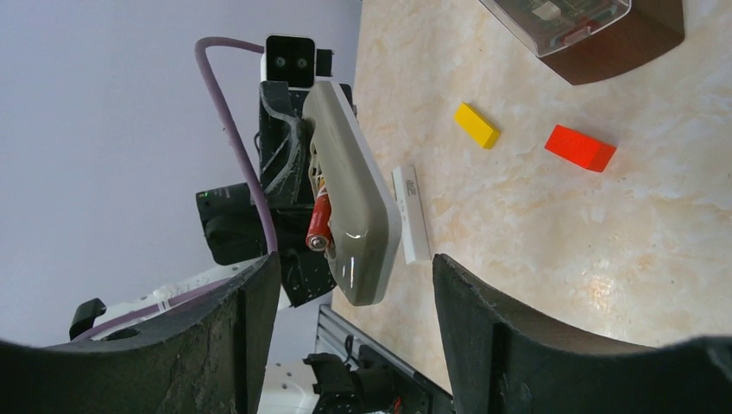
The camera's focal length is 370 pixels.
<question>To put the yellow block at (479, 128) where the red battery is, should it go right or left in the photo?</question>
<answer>left</answer>
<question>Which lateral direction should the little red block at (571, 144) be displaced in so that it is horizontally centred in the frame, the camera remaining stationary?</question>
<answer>left</answer>
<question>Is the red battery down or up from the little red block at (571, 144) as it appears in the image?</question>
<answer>down</answer>
